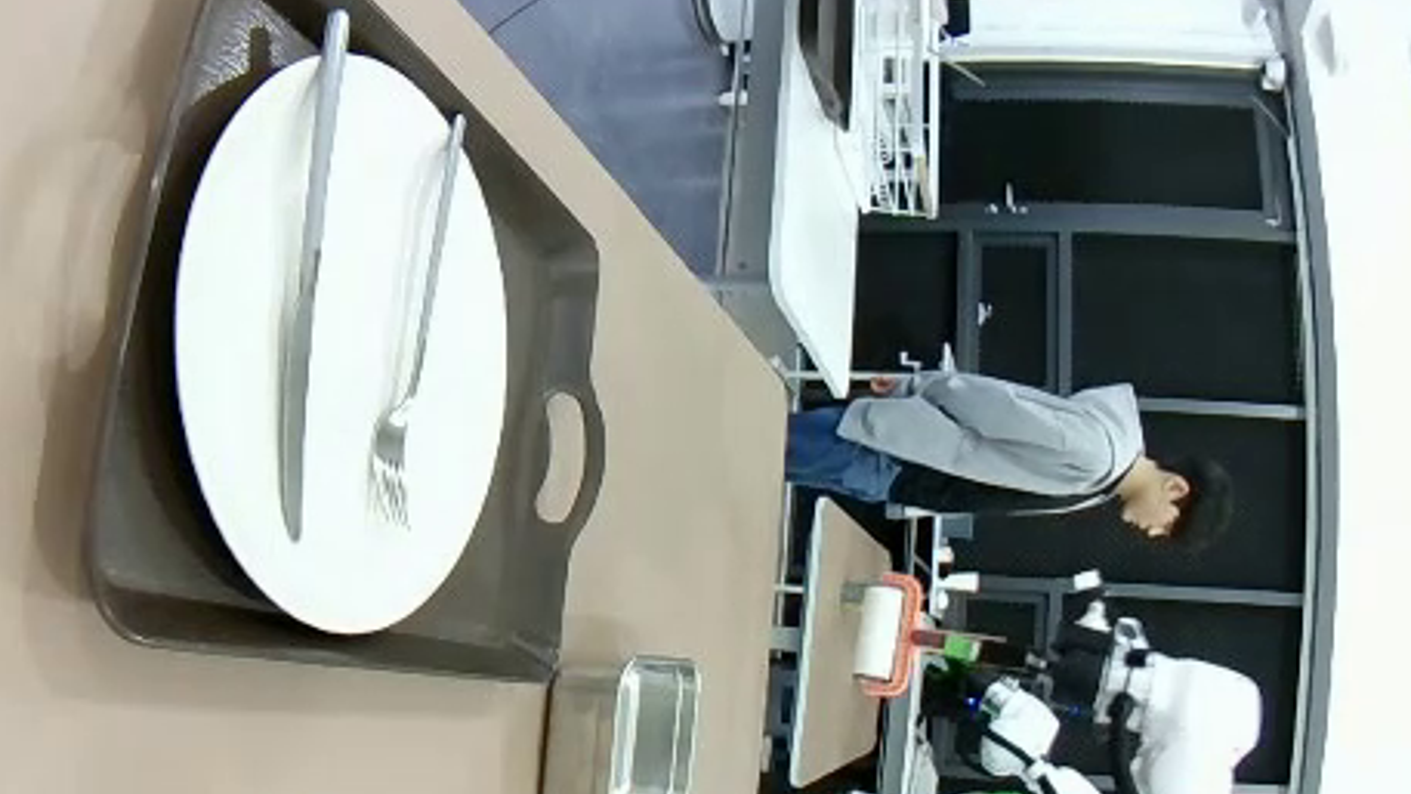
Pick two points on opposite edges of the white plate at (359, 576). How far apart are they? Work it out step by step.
True span ≈ 23.7 cm
Edge pixels: (341, 91), (341, 631)
Apparent span = 631 − 91 = 540 px
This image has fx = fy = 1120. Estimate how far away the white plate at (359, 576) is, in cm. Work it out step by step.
Depth = focal length × true span / apparent span = 1120 × 23.7 / 540 = 49.2 cm
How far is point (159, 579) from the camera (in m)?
0.397
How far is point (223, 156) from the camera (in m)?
0.386
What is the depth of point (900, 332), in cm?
457.1
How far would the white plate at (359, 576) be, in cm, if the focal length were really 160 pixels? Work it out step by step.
Depth = focal length × true span / apparent span = 160 × 23.7 / 540 = 7.0 cm
